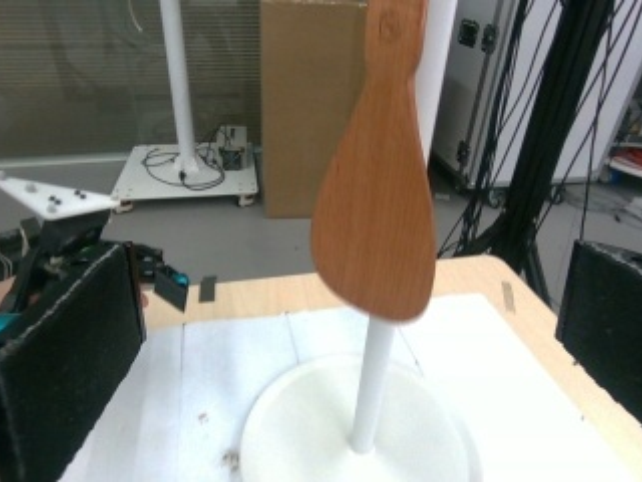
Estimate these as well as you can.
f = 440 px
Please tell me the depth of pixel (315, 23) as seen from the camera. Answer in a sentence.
The depth is 156.7 centimetres.
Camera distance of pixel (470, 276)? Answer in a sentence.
The depth is 63.9 centimetres.
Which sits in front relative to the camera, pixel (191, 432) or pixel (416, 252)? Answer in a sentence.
Pixel (416, 252) sits closer.
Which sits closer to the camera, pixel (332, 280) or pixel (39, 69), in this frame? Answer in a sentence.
It looks like pixel (332, 280) is nearer.
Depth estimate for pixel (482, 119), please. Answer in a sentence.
It's about 195.2 centimetres away.
